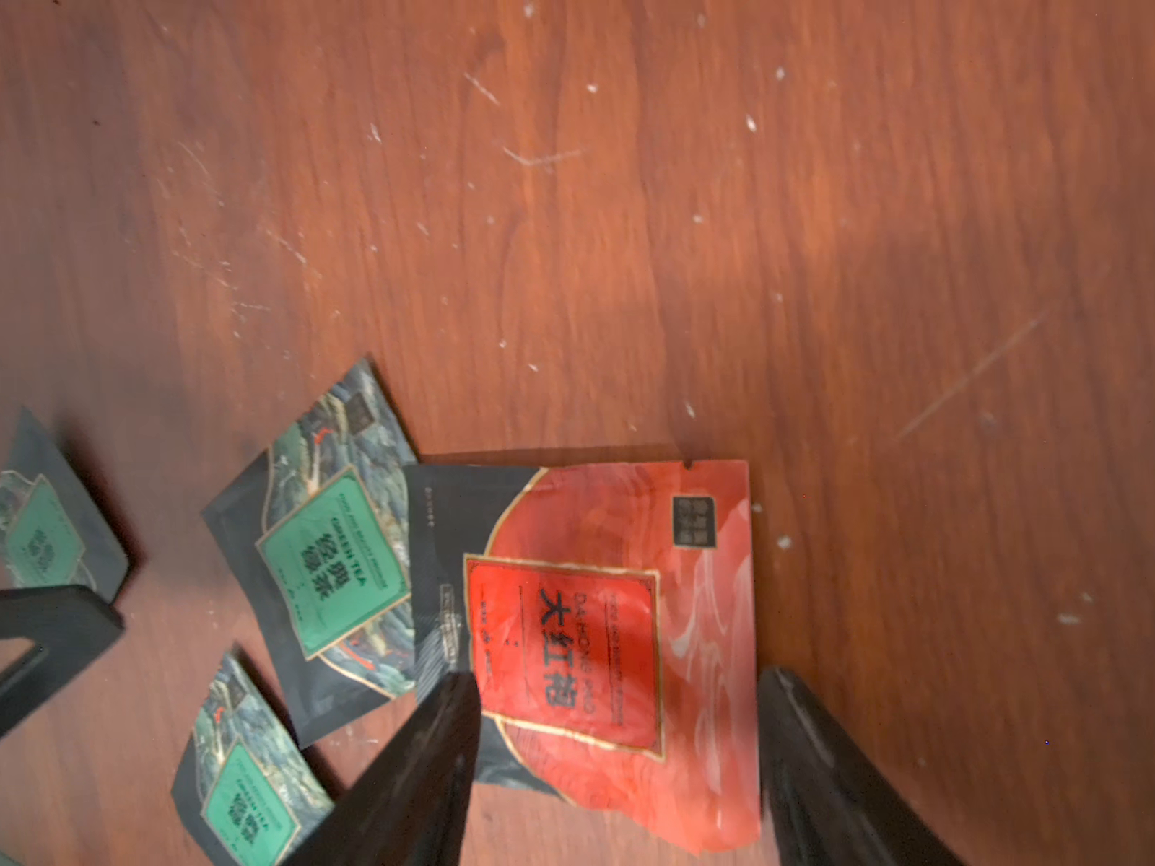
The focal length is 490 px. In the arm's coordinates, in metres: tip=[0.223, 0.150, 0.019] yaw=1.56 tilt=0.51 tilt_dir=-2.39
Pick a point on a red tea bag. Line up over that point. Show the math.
Red tea bag: at (627, 539)
Where the gripper would land: (640, 672)
Gap right in the image ~ -0.003 m
Gap up in the image ~ 0.027 m
Image right, in the arm's axes = (cos(yaw), sin(yaw)) = (cos(1.56), sin(1.56)) = (0.011, 1.000)
Image up, in the arm's axes = (-sin(yaw), cos(yaw)) = (-1.000, 0.011)
Move = gap right * image right + gap up * image up = -0.003 * (0.011, 1.000) + 0.027 * (-1.000, 0.011) = (-0.027, -0.003) m
Goal = tip + move = (0.223, 0.150) + (-0.027, -0.003) = (0.196, 0.147) m
Length of the move = sqrt((-0.027)**2 + (-0.003)**2) = 0.027 m
Lined up before the move (within 0.02 m)? 0.027 >= 0.02, so no
